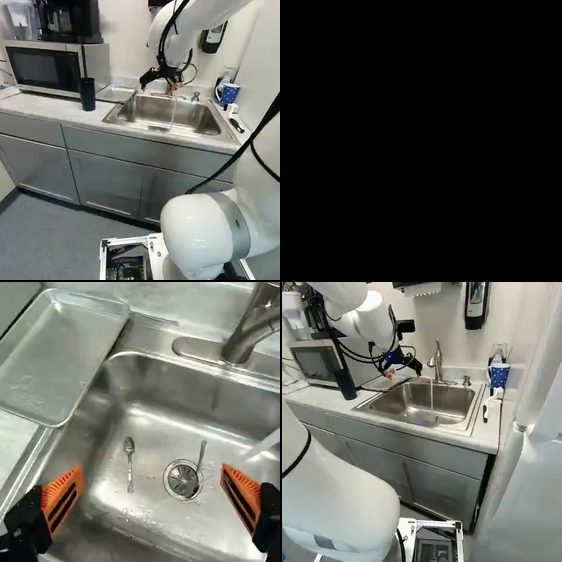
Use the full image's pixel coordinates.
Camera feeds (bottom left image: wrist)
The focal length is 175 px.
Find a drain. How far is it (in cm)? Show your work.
Location: (182, 480)
Opposite edges: (173, 462), (191, 498)
Apparent size = sqrt((191 - 173)^2 + (498 - 462)^2) = 40 px
True size ≈ 11.0 cm
Depth = focal length * true size / apparent size = 175 * 11.0 / 40 = 48.1 cm
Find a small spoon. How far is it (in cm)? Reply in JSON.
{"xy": [130, 458], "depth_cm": 52.1}
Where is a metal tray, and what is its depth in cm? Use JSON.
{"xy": [50, 356], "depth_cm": 38.6}
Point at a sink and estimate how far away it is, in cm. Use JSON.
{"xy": [151, 422], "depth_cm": 54.4}
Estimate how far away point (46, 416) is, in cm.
32.9
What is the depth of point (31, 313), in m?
0.405
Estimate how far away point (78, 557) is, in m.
0.289
